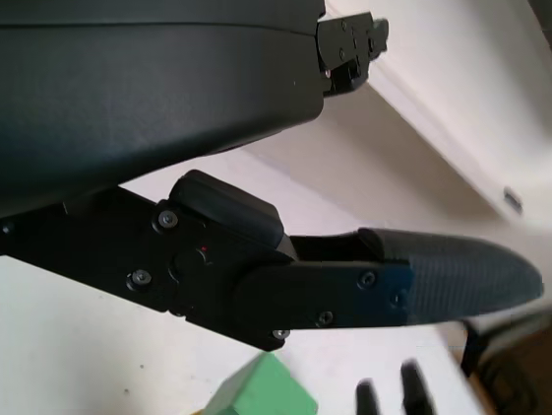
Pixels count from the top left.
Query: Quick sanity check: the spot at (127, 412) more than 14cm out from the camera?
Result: Yes.
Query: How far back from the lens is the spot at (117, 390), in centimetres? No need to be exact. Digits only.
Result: 27
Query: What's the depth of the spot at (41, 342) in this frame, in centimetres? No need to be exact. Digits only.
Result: 26
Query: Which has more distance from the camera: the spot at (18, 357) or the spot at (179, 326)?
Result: spot at (179, 326)
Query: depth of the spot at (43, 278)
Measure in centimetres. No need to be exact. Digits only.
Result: 28
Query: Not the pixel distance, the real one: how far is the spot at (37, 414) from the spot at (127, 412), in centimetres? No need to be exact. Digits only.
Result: 5
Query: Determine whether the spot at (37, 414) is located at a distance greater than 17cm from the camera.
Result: Yes.
